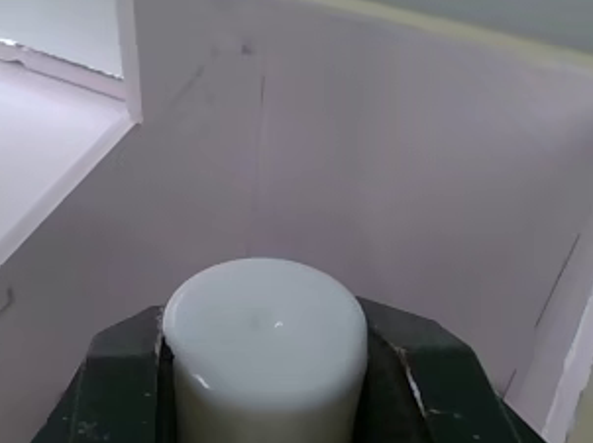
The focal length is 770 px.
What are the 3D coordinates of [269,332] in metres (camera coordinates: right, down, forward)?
(-0.003, 0.012, 0.084)

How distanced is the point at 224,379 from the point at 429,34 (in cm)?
17.3

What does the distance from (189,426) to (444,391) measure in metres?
0.03

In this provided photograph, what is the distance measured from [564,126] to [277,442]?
17.2 cm

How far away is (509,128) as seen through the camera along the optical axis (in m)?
0.23

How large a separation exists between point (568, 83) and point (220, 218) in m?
0.11

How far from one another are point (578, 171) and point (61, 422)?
0.636 ft

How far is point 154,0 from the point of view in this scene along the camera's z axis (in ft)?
0.56

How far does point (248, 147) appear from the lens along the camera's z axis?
0.25m

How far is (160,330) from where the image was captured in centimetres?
8.4

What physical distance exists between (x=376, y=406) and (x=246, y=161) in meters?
0.17

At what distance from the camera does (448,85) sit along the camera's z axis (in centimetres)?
23.5

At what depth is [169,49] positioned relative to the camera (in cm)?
18.4

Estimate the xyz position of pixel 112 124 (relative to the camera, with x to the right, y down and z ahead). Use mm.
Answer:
(-43, -23, 179)

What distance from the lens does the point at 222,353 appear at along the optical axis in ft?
0.27

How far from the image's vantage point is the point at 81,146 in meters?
0.18

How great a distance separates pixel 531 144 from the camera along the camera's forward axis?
9.21 inches

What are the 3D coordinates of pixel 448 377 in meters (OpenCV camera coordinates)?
(0.014, 0.015, 0.076)
